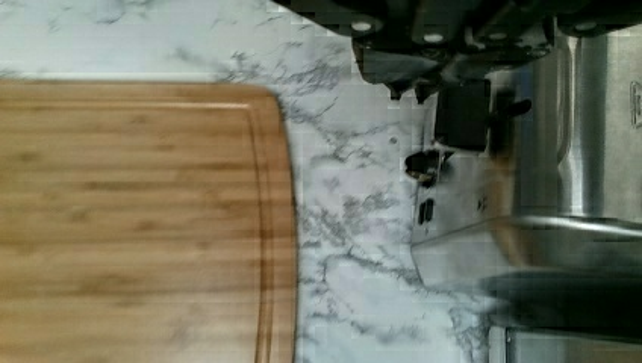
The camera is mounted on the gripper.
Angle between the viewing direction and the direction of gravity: 15°
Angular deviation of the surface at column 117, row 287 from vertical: 90°
